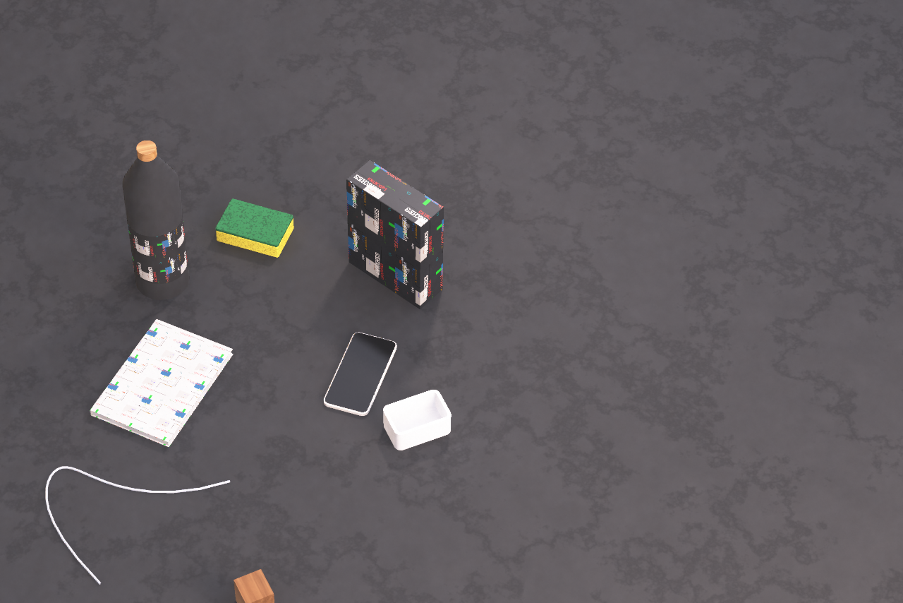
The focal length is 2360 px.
(1) Camera distance of the tray @ (417, 419)? Reply in plain English.
Solution: Maybe 12.0 ft.
(2) If you measured straight from the book @ (161, 383) to the bottle @ (156, 225) with a ruler, what would you get? Reply in plain English.
Solution: About 0.8 ft, straight-line.
(3) Tell me how far into the scene the bottle @ (156, 225) sits, measured from the camera. Reply in plain English.
Solution: The camera is 12.1 ft from the bottle @ (156, 225).
(4) Next, the distance between point (353, 352) and the tray @ (417, 419). Reply in plain English.
Solution: I'd say 0.5 ft.
(5) What distance is the phone @ (360, 373) from the camera at? Reply in plain English.
Solution: 12.2 ft, roughly.
(6) Depth estimate for point (437, 411), please. Reply in plain English.
Solution: Somewhere near 12.1 ft.
